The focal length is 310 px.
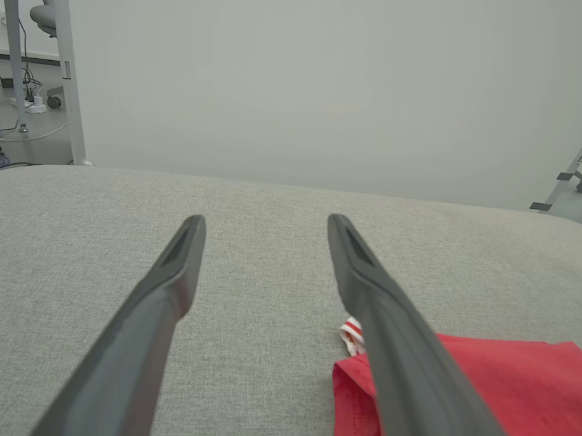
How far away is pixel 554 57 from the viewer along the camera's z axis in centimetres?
66.3

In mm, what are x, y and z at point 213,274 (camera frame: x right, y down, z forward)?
(-72, 52, 282)

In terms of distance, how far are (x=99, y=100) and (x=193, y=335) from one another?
23.22 inches

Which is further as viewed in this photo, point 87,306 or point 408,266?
point 408,266

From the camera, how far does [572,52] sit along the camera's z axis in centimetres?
66.0

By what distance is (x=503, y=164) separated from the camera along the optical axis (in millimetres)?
797

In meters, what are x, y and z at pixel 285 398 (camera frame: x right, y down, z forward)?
(-0.004, 0.120, 0.210)

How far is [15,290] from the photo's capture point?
0.22 m

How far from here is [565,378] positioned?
0.23 meters

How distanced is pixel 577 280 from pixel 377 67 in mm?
473

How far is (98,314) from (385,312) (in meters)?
0.23

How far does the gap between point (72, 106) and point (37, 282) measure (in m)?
0.52

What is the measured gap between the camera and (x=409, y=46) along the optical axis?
2.012ft

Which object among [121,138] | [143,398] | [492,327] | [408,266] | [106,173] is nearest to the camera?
[143,398]

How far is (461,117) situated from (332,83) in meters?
0.30

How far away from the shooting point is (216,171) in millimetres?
710

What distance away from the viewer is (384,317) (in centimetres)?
7.5

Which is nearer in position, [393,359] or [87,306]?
[393,359]

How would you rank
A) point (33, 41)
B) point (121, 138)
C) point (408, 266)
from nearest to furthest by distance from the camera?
point (408, 266), point (121, 138), point (33, 41)

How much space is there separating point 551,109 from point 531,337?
658mm

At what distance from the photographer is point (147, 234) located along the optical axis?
0.31 m

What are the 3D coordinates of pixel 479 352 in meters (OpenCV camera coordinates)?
(0.130, 0.094, 0.231)

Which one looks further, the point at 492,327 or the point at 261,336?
the point at 492,327
